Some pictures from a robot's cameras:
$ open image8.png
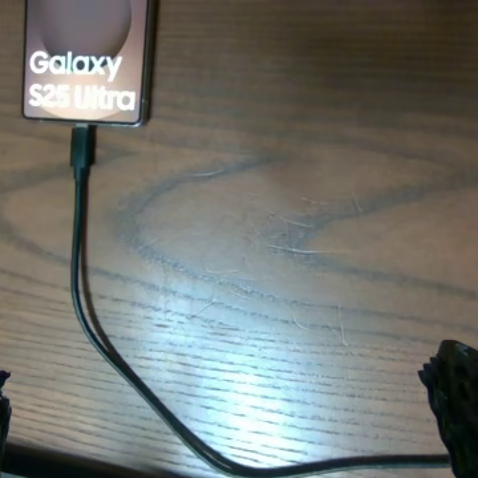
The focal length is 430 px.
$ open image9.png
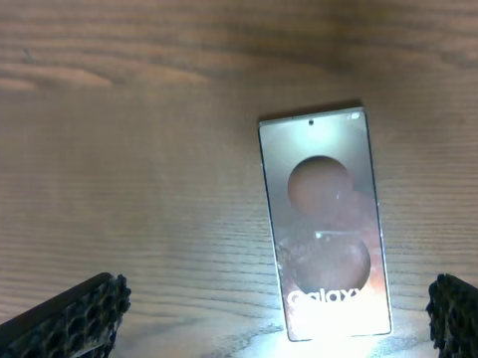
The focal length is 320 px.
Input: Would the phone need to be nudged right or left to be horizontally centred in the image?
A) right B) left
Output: B
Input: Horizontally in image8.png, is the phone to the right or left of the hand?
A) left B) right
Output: A
